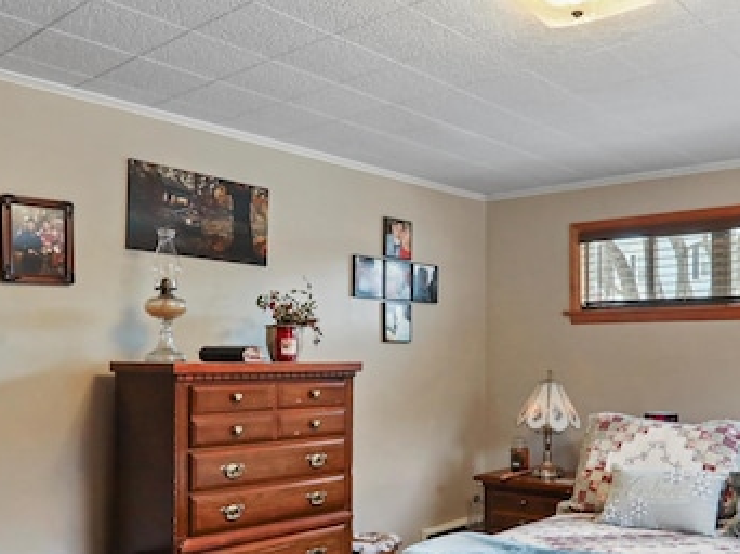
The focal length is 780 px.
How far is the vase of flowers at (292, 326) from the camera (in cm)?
341.2
